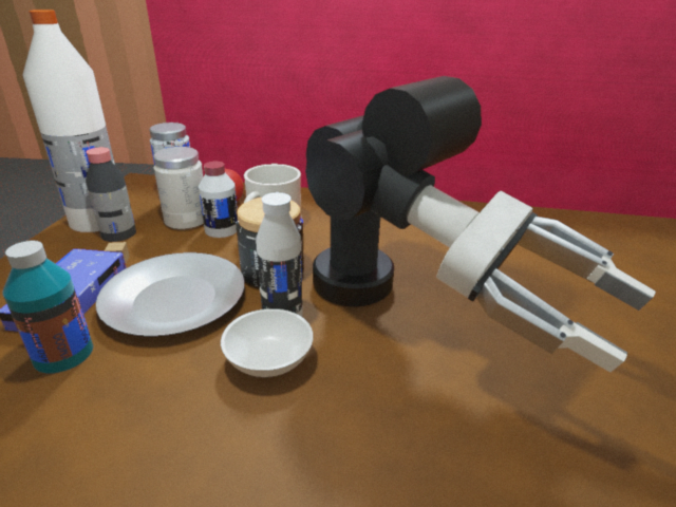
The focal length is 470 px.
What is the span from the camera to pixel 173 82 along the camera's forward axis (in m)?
1.063

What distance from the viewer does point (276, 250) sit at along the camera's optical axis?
503 mm

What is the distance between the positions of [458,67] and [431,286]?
53.6 centimetres

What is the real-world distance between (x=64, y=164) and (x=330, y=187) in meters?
0.452

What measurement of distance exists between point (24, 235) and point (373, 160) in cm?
253.4

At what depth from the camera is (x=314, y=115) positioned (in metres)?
1.047

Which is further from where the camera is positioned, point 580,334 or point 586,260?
point 586,260

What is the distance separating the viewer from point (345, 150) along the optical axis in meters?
0.444

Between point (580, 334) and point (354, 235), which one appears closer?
point (580, 334)

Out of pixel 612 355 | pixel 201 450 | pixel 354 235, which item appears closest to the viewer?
pixel 612 355

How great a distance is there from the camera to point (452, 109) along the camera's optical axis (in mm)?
437

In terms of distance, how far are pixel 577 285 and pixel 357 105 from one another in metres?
0.596

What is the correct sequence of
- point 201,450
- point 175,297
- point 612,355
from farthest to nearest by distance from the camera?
1. point 175,297
2. point 201,450
3. point 612,355

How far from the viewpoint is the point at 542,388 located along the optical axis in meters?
0.484

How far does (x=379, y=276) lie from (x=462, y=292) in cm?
17.9

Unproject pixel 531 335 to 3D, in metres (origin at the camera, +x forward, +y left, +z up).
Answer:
(0.391, -0.161, -0.068)

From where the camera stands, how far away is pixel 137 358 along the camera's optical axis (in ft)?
1.673

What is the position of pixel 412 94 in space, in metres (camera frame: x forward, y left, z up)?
(0.416, -0.066, 0.140)

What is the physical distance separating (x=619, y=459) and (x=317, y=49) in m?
0.875

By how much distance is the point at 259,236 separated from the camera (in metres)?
0.511

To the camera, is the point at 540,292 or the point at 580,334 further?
the point at 540,292

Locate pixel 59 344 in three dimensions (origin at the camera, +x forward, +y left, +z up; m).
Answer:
(0.476, 0.281, -0.092)

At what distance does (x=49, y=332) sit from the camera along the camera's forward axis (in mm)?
465
